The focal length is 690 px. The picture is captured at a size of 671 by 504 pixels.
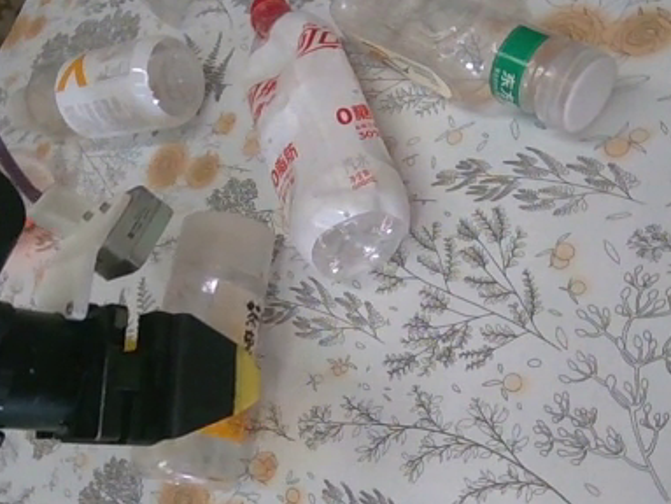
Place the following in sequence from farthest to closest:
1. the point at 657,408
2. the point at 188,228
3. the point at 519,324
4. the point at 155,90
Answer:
the point at 155,90
the point at 188,228
the point at 519,324
the point at 657,408

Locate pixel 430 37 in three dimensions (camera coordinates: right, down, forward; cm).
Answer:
(5.0, -11.4, 37.0)

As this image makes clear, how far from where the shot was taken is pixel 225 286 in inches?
15.48

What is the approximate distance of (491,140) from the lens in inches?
15.22

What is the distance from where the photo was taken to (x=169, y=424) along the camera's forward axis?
307mm

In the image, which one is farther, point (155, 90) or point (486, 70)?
point (155, 90)

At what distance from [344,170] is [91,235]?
0.135 metres

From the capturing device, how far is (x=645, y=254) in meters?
0.320

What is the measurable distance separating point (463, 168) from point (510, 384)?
12.6cm

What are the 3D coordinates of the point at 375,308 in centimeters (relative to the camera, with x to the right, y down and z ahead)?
(2.2, 3.2, 38.0)

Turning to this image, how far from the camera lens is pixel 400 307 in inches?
14.68

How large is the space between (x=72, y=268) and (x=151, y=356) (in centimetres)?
6.7

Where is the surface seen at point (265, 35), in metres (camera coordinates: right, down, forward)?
(-0.051, -0.156, 0.500)

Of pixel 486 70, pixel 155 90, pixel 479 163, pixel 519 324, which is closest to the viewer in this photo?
pixel 519 324

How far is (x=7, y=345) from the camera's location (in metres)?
0.284

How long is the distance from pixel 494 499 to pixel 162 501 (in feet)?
0.661

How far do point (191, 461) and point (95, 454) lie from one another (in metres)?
0.113

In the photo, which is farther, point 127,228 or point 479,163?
point 479,163

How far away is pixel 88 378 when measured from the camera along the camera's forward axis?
11.85 inches

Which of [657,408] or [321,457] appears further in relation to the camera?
[321,457]

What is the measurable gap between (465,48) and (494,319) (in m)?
0.140

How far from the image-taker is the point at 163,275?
474mm

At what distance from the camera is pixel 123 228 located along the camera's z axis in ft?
1.126
